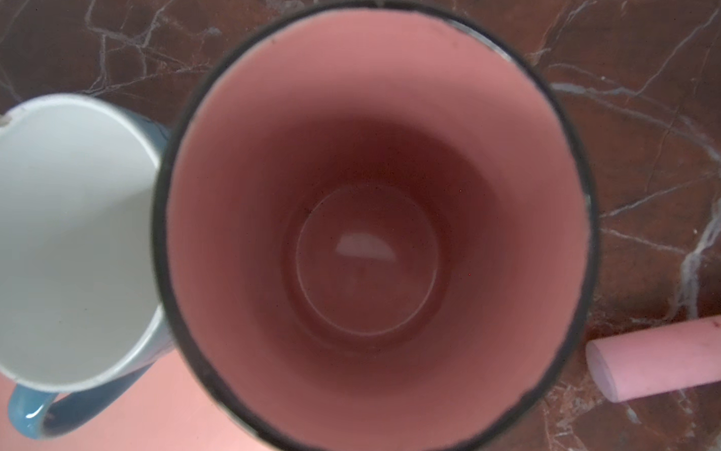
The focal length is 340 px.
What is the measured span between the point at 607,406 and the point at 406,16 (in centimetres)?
19.4

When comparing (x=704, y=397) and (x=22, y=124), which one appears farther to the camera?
(x=704, y=397)

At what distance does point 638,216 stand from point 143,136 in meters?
0.215

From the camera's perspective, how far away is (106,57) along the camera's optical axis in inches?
8.89

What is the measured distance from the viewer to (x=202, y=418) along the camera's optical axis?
20.3 cm

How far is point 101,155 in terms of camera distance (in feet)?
0.416

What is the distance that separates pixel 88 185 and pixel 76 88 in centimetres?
14.3

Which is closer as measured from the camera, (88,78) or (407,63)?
(407,63)

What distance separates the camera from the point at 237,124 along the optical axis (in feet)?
0.259

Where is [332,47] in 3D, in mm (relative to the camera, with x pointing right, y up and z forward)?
(-6, 37, 77)

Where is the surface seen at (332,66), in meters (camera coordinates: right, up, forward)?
(-0.006, 0.036, 0.082)

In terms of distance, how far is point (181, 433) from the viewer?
8.09 inches

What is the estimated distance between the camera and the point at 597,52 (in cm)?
17.0

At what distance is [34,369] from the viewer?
10.8 cm

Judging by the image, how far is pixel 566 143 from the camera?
0.067 m

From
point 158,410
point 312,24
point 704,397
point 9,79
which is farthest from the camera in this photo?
point 9,79

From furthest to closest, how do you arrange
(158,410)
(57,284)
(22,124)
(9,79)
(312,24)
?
(9,79), (158,410), (57,284), (22,124), (312,24)

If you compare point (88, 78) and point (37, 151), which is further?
point (88, 78)

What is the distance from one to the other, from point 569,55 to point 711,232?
4.17 inches

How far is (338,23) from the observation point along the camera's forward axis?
7.2cm

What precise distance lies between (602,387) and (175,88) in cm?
27.9

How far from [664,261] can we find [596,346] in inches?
2.15

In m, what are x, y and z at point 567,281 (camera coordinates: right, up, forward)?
(0.041, -0.010, 0.066)
